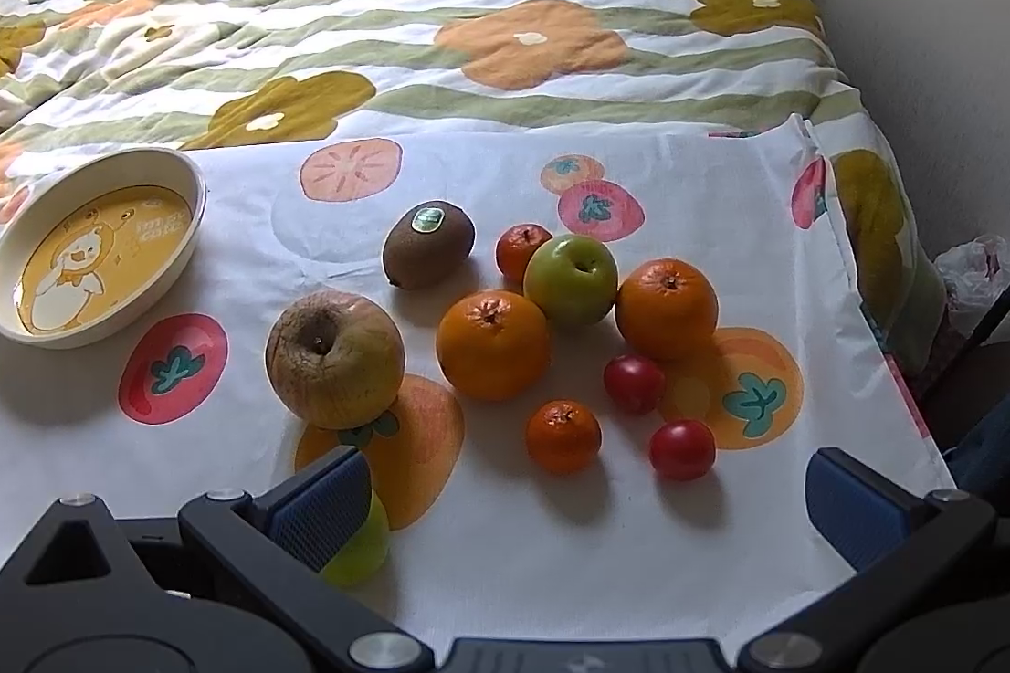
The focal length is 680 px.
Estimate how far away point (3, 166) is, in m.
0.791
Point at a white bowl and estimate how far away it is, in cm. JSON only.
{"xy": [99, 243], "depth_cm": 42.1}
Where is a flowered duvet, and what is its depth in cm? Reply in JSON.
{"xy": [510, 29], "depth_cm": 98.9}
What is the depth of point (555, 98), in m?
0.878
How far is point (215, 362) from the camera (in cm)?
36.7
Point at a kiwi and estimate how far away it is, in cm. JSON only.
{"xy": [428, 243], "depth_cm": 39.5}
